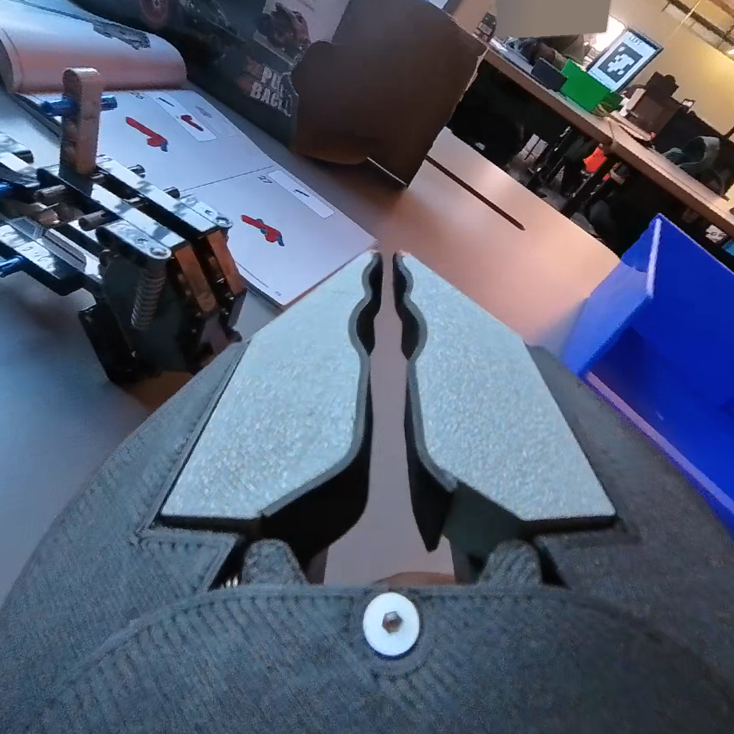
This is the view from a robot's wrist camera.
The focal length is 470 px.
From the camera's point of view, is the surface at x=549, y=423 more than 4 centimeters away? True or false?

True

Report the point-to-point distance between the surface at x=299, y=257 and the surface at x=549, y=423.

23 centimeters

What distance is the surface at x=638, y=336 from the camera at?

49 centimeters

Assess if the surface at x=335, y=518 is at a larger distance from the camera than the surface at x=621, y=350. True or false?

False

Does the surface at x=299, y=257 lie farther from the camera than the surface at x=483, y=135? True or false?

False

does the camera sit more than 16 centimeters from the surface at x=213, y=526
True or false?

False

Calculate the distance from the surface at x=335, y=518 to the surface at x=621, y=350.

44 centimeters

